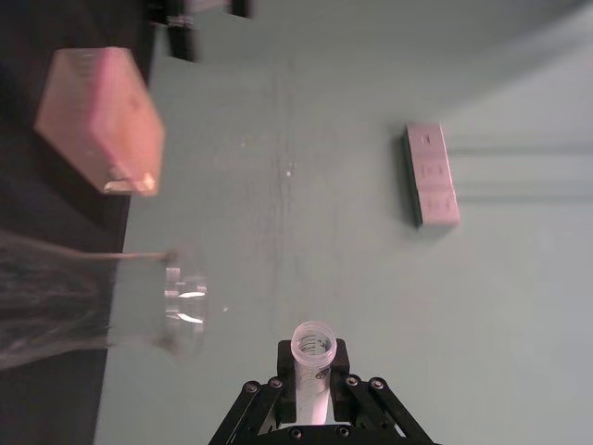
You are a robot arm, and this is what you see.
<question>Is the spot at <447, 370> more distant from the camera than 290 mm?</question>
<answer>Yes.</answer>
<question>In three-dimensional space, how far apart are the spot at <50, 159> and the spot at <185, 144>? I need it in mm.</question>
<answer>601 mm.</answer>
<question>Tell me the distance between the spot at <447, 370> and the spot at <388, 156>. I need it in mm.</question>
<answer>488 mm.</answer>
